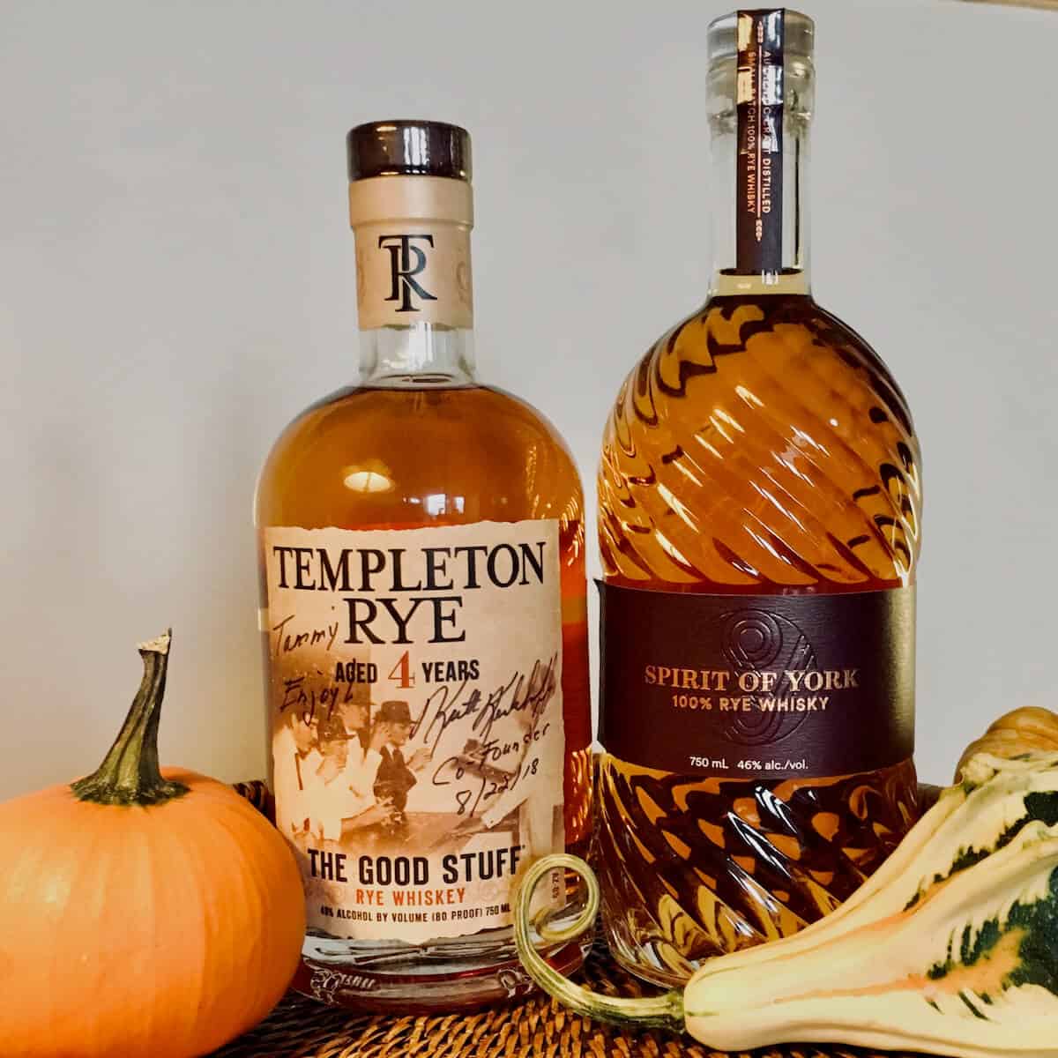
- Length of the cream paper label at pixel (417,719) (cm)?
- approximately 11.6 centimeters
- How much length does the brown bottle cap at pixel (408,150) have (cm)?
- approximately 3.4 centimeters
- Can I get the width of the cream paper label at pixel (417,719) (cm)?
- approximately 8.1 centimeters
